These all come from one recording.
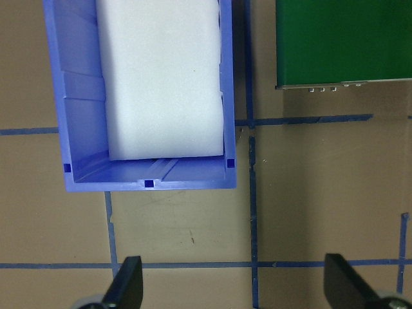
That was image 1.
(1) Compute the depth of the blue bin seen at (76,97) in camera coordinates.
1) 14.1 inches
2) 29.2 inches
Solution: 1)
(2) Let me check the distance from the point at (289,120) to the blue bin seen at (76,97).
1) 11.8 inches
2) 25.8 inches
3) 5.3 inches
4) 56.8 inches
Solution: 1)
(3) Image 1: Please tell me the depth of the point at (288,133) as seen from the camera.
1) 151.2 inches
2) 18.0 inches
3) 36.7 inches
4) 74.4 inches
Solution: 2)
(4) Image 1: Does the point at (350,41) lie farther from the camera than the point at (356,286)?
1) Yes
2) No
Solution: 1)
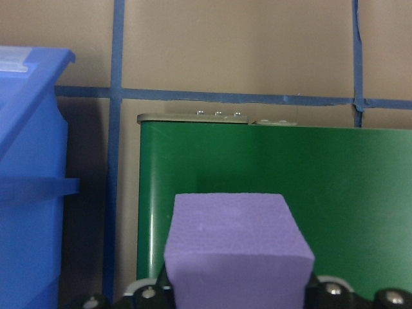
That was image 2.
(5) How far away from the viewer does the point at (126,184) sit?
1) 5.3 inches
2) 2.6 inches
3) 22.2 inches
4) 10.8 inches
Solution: 4)
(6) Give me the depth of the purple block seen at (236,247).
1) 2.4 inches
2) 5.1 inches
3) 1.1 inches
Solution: 2)
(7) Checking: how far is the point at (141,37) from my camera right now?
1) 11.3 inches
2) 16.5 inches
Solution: 1)
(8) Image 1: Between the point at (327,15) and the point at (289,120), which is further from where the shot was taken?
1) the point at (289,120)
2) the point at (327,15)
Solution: 1)
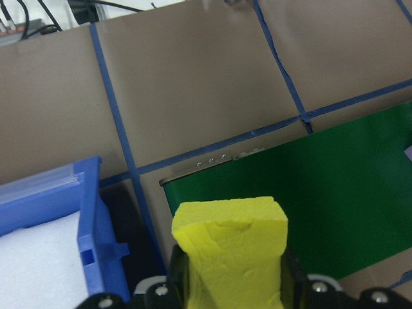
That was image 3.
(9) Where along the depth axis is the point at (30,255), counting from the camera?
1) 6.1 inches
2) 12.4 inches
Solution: 2)
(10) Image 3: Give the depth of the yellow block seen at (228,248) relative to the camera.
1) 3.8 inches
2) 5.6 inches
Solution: 2)
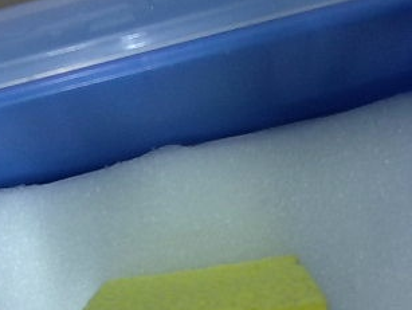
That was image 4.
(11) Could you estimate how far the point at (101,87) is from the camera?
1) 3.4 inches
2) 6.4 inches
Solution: 2)
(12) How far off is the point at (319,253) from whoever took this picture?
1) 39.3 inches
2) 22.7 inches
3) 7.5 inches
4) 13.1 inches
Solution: 3)
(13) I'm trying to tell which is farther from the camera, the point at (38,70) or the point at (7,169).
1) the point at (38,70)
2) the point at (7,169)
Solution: 2)
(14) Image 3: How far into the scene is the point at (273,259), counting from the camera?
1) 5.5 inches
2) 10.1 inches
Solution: 1)
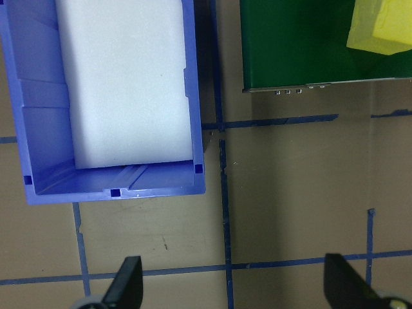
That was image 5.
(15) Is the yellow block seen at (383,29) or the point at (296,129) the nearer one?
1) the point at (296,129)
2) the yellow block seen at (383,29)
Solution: 2)
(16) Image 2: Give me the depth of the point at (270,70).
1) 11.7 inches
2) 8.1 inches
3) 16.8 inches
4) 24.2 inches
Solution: 1)
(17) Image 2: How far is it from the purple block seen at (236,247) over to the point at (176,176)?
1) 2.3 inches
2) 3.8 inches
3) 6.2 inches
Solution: 2)
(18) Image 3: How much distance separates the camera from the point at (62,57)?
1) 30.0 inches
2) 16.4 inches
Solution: 2)
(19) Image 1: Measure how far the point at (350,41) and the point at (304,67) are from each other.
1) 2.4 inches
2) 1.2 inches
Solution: 1)
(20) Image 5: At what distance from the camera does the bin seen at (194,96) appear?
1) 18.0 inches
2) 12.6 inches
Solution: 2)
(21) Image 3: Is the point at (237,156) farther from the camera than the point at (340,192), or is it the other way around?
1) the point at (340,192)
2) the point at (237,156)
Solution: 2)
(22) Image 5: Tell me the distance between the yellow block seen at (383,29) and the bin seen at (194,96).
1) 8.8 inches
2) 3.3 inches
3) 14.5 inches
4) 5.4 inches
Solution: 1)
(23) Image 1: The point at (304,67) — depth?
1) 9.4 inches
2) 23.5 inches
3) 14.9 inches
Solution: 3)
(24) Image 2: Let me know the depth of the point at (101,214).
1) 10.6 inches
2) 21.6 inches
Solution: 1)
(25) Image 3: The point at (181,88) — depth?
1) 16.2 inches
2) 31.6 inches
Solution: 1)
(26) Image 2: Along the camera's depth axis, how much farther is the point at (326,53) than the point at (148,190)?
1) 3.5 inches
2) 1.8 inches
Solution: 1)
